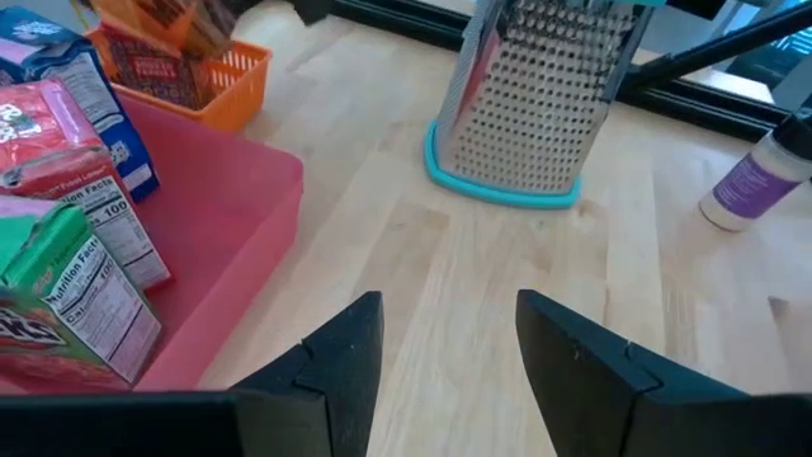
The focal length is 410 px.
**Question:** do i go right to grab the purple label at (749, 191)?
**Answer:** Yes

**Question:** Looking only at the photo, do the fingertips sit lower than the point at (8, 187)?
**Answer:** Yes

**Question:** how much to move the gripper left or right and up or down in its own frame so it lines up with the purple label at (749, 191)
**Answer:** Right: 295 mm and down: 34 mm

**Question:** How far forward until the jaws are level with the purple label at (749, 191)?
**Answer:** 262 mm

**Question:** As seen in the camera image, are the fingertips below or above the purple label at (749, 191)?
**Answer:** Below

